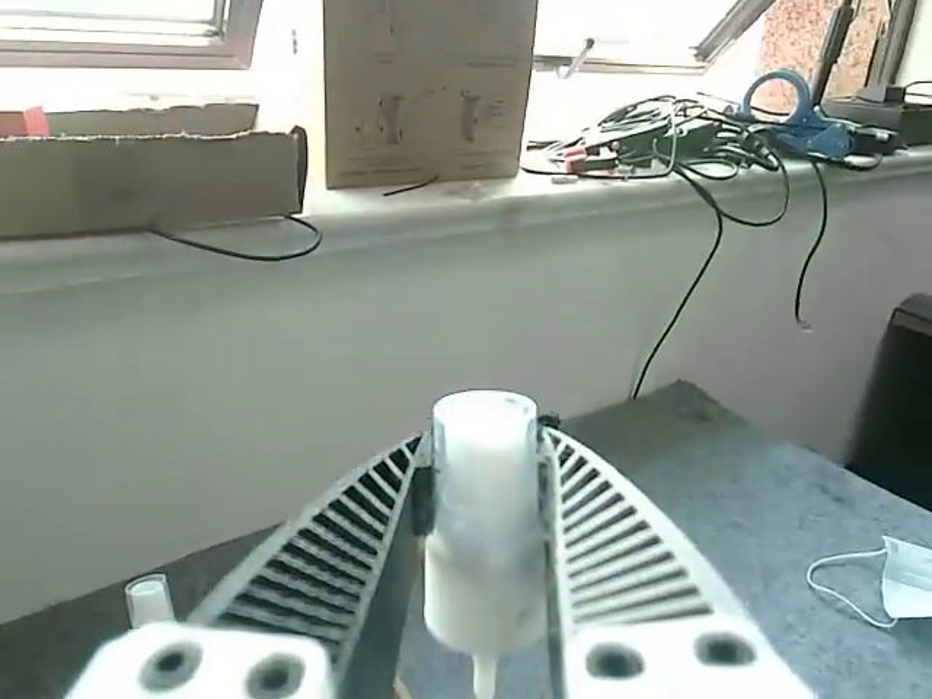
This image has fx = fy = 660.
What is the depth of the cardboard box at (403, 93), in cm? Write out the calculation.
Real size ≈ 18.1 cm
Endpoints: (310, 93), (526, 93)
Size in pixels = 526 − 310 = 216 px
Depth = focal length × real size ÷ size in pixels = 660 × 18.1 ÷ 216 = 55.3 cm
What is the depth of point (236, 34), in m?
0.808
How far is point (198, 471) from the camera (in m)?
0.490
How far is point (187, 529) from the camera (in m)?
0.503
